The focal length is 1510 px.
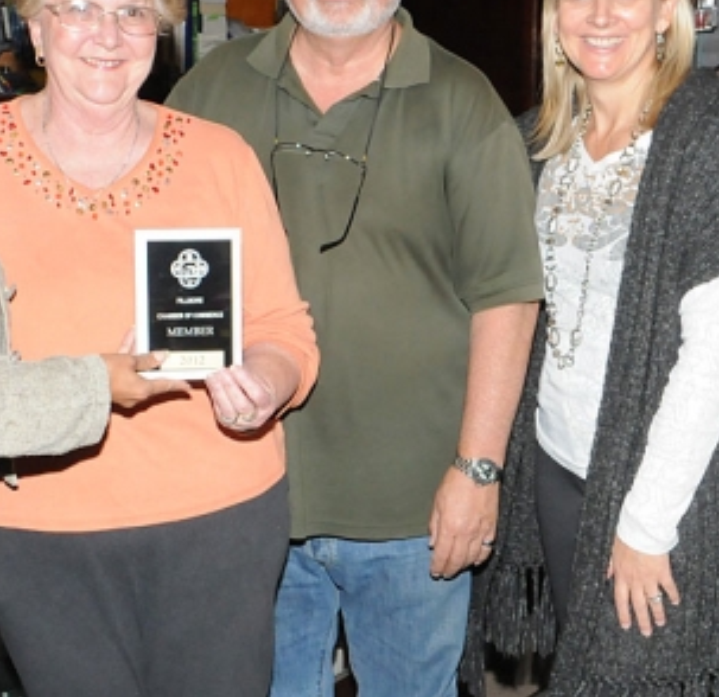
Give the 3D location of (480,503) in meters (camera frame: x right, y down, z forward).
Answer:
(0.19, 0.25, 2.40)

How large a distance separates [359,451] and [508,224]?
44cm

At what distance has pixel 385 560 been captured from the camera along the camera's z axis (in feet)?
8.18

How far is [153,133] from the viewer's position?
6.83 feet

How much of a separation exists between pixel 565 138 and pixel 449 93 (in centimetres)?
19

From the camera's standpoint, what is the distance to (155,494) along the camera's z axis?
2.04 metres

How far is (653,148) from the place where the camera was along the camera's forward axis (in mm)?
2108

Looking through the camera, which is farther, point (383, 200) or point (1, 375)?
point (383, 200)

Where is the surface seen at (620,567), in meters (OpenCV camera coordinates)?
(0.37, 0.31, 2.13)

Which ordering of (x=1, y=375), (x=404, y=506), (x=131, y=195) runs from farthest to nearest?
(x=404, y=506) > (x=131, y=195) > (x=1, y=375)

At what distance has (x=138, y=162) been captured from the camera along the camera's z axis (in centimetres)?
204

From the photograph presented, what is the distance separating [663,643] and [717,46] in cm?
171

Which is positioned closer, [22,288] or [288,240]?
[22,288]

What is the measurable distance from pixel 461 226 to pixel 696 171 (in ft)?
1.32

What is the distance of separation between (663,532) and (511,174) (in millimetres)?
584

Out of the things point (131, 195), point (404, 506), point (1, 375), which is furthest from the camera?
point (404, 506)

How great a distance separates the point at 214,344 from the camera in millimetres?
1939

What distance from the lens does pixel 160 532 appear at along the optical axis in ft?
6.72

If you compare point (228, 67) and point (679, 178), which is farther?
point (228, 67)

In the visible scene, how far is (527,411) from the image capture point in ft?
7.76

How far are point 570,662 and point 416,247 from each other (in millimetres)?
675

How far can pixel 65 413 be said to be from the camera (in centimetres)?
174

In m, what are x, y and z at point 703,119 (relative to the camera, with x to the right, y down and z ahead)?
(0.47, -0.31, 2.11)
